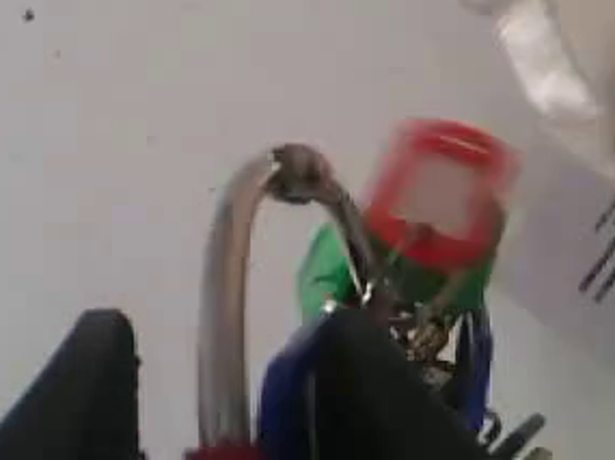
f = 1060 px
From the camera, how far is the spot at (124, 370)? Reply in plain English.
10.3 cm or so.
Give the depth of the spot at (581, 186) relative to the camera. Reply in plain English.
Depth: 27.3 cm.
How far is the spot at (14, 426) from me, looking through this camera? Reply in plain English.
Depth: 9.1 cm.
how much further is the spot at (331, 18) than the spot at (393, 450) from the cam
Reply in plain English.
Around 21.3 cm, I think.
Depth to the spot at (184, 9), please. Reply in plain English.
Depth: 32.4 cm.
